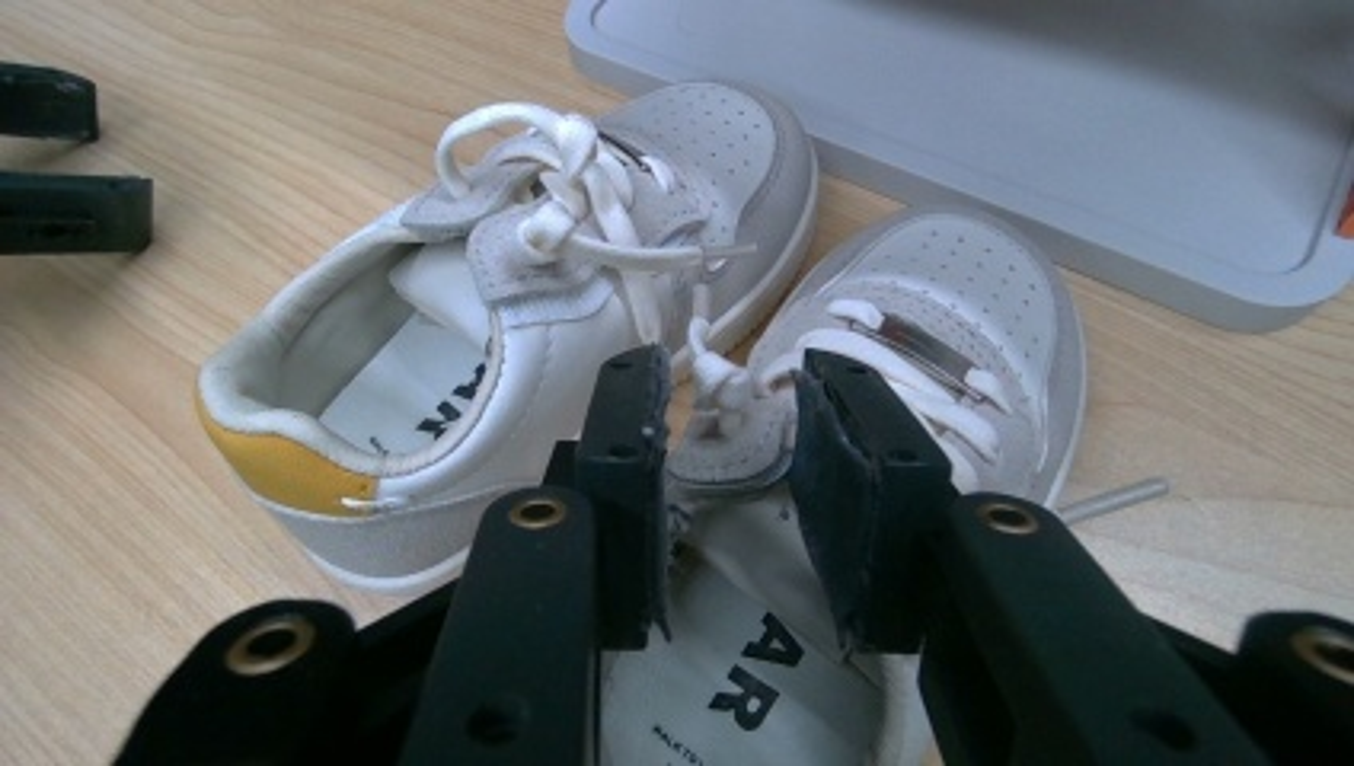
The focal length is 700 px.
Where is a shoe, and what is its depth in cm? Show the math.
Position in the image: (391, 394)
Endpoints: (262, 507), (760, 97)
Apparent size = sqrt((760 - 262)^2 + (507 - 97)^2) = 645 px
Physical size: about 14.6 cm
Distance = focal length * physical size / apparent size = 700 * 14.6 / 645 = 15.8 cm
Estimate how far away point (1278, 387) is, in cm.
16.9
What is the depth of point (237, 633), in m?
0.059
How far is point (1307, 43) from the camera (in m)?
0.201
